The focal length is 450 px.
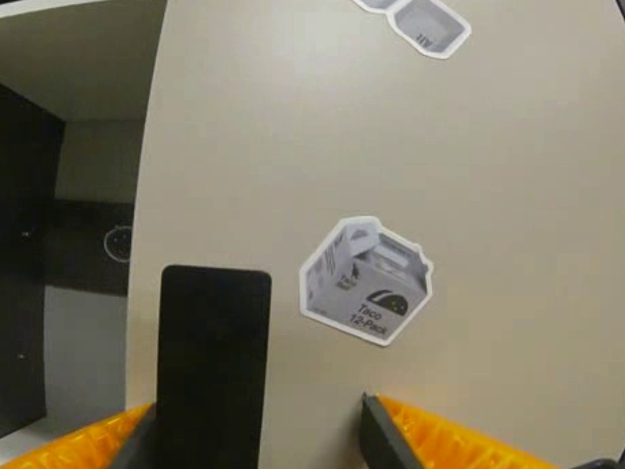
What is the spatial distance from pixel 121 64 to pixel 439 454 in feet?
1.24

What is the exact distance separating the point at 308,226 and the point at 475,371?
3.83 inches

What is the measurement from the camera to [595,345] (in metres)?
0.17

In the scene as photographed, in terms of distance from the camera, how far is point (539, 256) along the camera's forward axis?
169mm

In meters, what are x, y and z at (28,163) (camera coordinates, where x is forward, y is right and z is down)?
(0.399, -0.313, -0.087)

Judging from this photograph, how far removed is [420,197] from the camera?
16.5 centimetres

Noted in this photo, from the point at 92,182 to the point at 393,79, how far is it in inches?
16.67

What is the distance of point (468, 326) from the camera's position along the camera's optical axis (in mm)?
164

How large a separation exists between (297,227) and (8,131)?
37.9 cm

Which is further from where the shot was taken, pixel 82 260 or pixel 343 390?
pixel 82 260

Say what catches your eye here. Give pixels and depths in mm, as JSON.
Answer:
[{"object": "shelf", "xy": [59, 34], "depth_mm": 255}]

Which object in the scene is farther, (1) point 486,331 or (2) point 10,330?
(2) point 10,330

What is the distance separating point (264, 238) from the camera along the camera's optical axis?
0.16m

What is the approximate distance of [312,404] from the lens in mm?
157

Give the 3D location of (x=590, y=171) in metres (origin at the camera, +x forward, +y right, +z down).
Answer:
(0.174, 0.133, -0.031)

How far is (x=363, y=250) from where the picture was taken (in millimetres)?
162

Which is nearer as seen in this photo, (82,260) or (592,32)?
(592,32)

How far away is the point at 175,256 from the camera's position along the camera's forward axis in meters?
0.16
